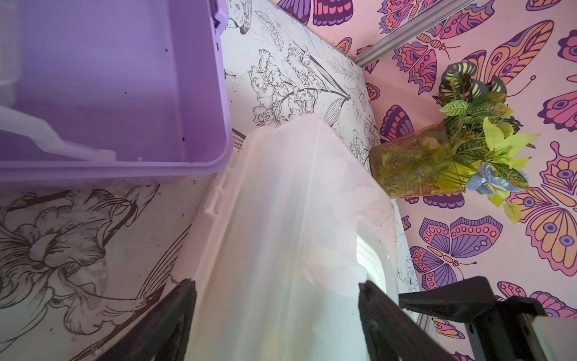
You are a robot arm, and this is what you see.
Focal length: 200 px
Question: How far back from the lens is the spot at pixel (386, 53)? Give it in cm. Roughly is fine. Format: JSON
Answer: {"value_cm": 61}

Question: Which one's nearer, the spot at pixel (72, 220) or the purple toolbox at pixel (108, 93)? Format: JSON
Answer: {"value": "spot at pixel (72, 220)"}

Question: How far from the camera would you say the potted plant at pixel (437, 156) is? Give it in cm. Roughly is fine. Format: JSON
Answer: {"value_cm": 43}

